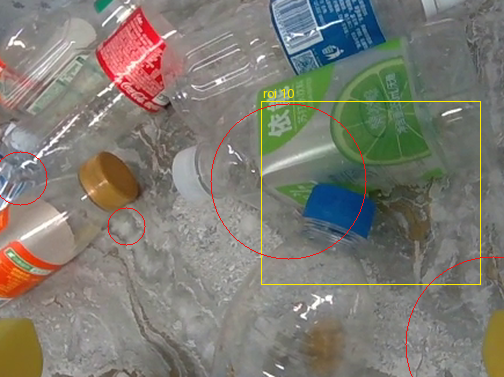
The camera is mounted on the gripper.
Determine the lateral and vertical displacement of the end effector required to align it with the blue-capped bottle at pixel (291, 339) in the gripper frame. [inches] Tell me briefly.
Translate 0.5 in right and 2.5 in down.

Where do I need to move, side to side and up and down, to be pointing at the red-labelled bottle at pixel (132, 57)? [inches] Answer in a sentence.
Move 3.3 in left and 0.4 in up to align with the red-labelled bottle at pixel (132, 57).

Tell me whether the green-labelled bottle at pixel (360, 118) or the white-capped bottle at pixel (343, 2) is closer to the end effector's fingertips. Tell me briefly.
The closer one is the green-labelled bottle.

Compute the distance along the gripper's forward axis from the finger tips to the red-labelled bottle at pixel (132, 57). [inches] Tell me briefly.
9.1 in in the pointing direction.

